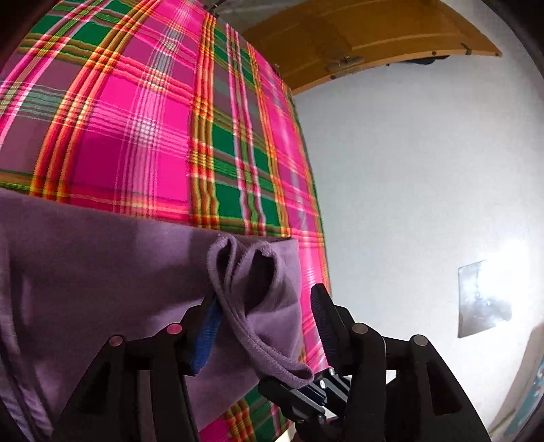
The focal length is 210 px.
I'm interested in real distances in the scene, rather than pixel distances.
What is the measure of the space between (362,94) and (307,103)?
34.0 centimetres

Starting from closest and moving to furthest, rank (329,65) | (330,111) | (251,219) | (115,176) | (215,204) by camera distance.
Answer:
(115,176), (215,204), (251,219), (329,65), (330,111)

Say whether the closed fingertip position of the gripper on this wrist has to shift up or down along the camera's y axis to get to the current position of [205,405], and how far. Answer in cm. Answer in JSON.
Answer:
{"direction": "down", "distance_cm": 9.0}

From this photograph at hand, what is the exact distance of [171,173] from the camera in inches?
5.82

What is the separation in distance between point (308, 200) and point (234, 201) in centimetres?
22.0

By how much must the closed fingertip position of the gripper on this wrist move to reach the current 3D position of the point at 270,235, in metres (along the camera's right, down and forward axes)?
(0.000, -0.033, 0.123)

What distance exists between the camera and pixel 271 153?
0.306 m

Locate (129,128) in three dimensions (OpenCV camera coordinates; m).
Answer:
(-0.106, -0.079, 0.116)

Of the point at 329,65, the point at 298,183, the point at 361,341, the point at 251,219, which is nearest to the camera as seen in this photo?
the point at 361,341

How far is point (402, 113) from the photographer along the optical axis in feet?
2.570

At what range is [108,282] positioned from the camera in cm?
8.4

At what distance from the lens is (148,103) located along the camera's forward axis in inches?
5.16

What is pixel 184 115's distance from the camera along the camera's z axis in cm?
16.6

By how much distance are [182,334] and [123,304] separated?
0.049 metres

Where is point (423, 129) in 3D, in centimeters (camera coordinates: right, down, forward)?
(75.2, -51.5, 73.4)

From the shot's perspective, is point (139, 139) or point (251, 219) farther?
point (251, 219)

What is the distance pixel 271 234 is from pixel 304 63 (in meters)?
1.048

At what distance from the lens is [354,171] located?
0.949 meters

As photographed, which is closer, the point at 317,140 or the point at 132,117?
the point at 132,117

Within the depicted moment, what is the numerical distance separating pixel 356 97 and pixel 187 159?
1.146 metres

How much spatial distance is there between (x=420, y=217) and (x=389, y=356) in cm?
96.8

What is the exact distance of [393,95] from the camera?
31.23 inches

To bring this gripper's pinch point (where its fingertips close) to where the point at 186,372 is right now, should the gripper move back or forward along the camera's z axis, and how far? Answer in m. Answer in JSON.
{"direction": "back", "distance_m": 0.069}

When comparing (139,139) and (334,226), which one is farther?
(334,226)

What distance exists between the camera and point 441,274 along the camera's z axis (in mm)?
725

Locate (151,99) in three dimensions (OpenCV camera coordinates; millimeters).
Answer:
(-104, -117, 134)

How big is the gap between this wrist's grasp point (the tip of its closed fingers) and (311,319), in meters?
0.215
